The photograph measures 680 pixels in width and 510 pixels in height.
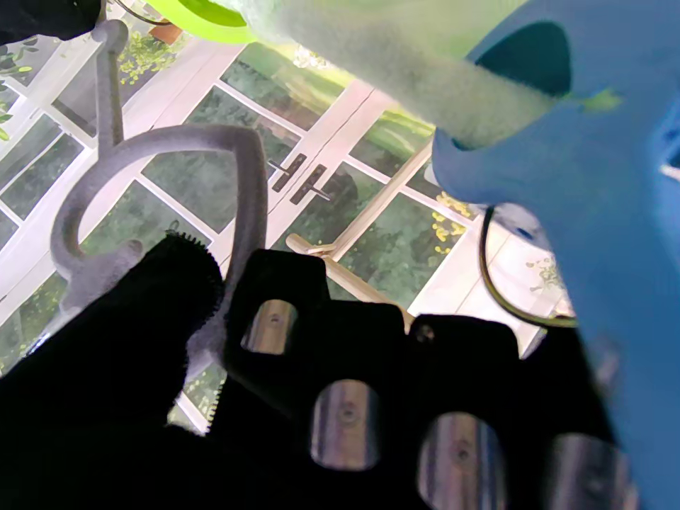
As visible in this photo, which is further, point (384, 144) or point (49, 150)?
point (49, 150)

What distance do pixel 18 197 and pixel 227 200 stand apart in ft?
1.433

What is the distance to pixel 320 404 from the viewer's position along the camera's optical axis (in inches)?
2.52

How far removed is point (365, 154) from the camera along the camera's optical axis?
57.6cm

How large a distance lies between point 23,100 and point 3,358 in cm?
55.2

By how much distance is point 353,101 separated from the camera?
2.031 ft

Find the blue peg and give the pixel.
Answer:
(605, 213)

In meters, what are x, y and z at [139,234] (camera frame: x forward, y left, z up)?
(0.604, 0.321, 0.034)

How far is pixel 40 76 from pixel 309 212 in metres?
0.719

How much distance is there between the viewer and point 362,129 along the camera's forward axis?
1.950 feet

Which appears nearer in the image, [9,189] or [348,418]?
[348,418]

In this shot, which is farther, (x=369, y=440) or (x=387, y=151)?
(x=387, y=151)

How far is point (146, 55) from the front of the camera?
0.743m

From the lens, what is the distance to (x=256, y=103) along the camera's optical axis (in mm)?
650

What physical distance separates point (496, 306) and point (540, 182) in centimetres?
43.0

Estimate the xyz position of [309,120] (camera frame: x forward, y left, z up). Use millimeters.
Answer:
(619, 49, 216)

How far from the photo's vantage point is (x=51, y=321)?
579 mm

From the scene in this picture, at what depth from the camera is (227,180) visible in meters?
0.611
